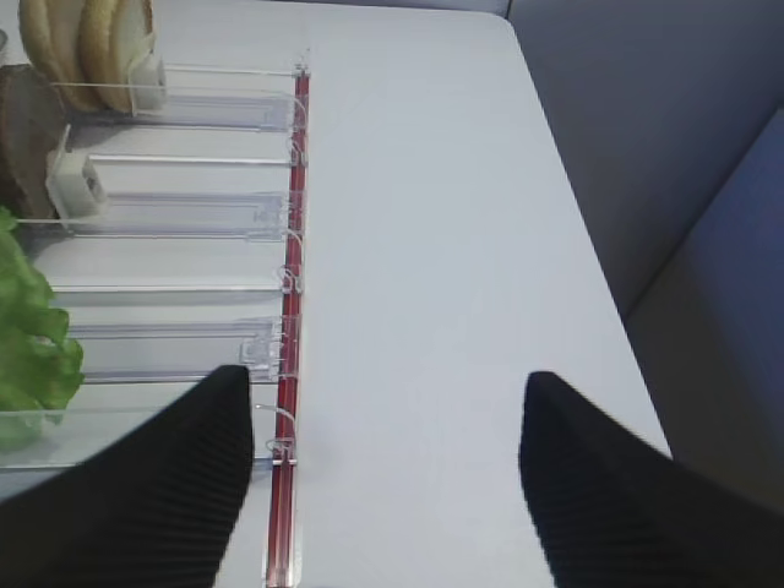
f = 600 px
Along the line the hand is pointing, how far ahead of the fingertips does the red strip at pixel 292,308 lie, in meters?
Something like 0.215 m.
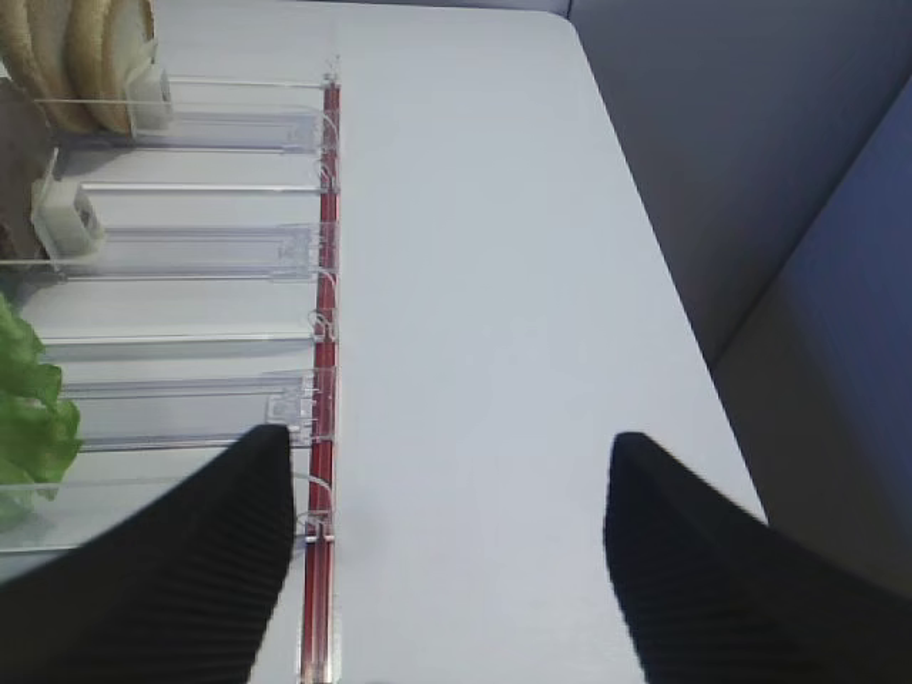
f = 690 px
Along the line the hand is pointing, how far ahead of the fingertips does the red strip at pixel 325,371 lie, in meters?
Something like 0.207 m.
